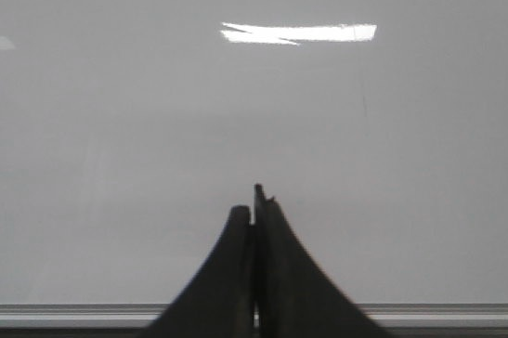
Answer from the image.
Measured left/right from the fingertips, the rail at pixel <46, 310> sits 0.161 meters to the left.
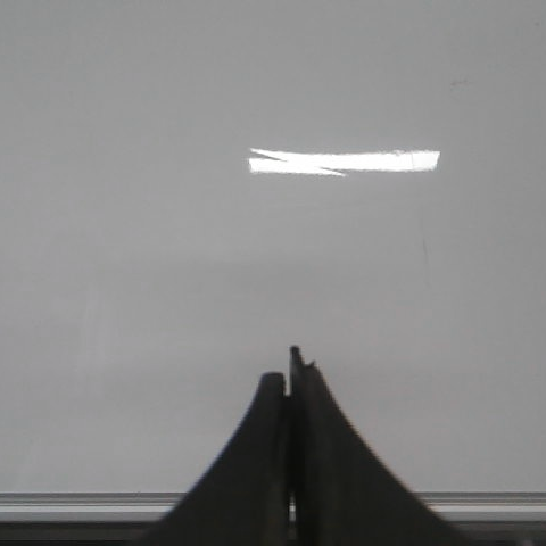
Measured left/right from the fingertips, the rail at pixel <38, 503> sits 0.159 meters to the left.
